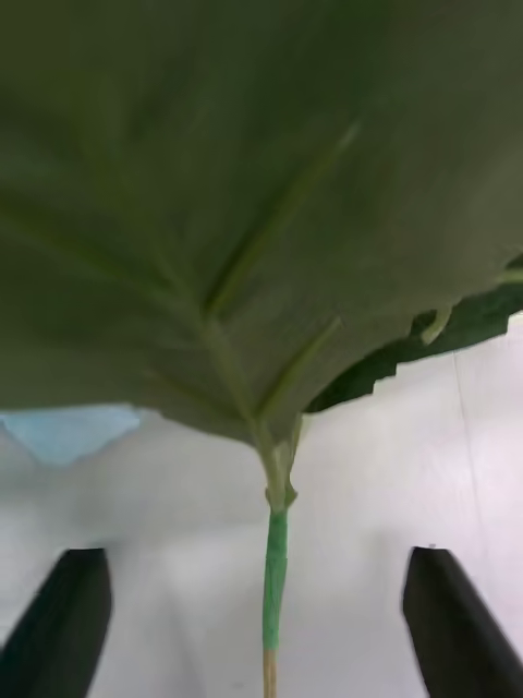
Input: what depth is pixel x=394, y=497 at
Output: ~140 mm.
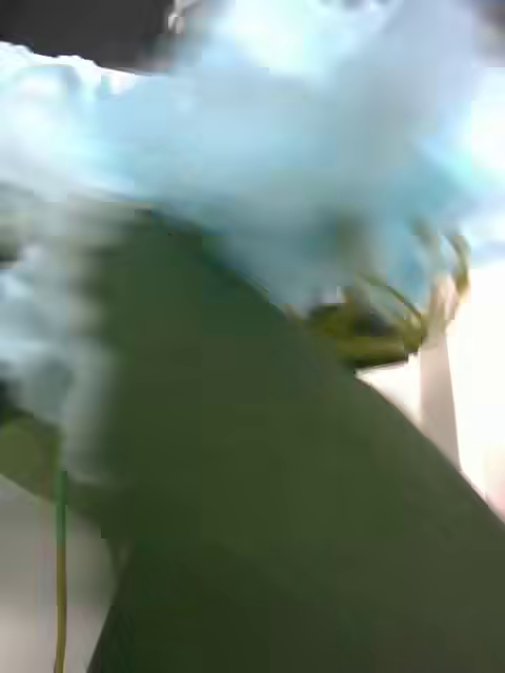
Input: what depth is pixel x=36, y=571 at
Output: ~198 mm.
